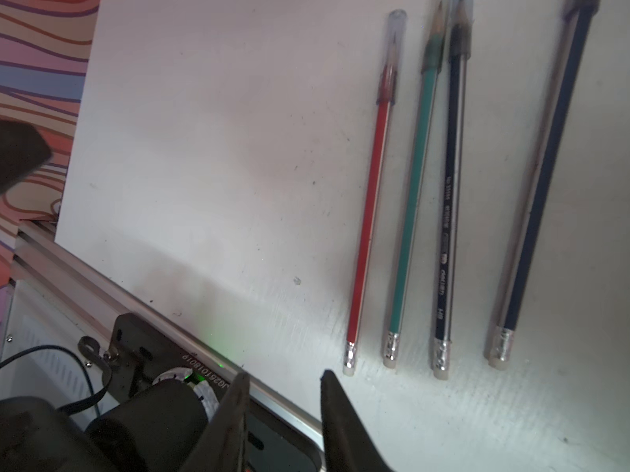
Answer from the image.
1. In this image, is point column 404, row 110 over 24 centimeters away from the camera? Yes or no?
no
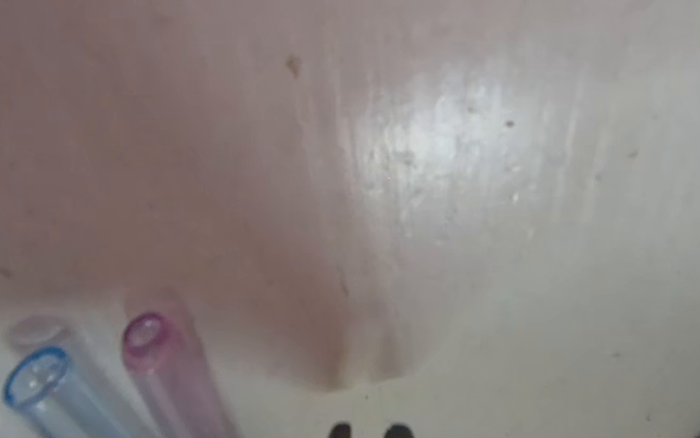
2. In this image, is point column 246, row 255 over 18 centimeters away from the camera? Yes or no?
no
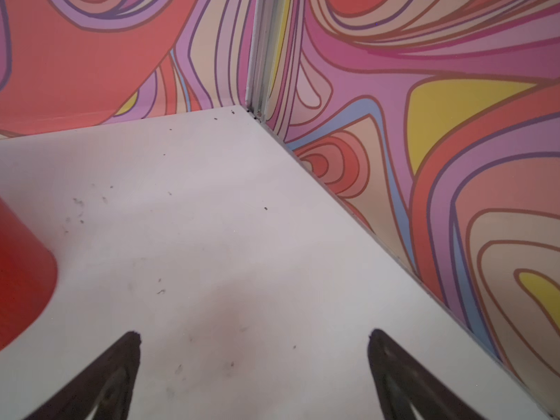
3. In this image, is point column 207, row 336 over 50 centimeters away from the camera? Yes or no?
no
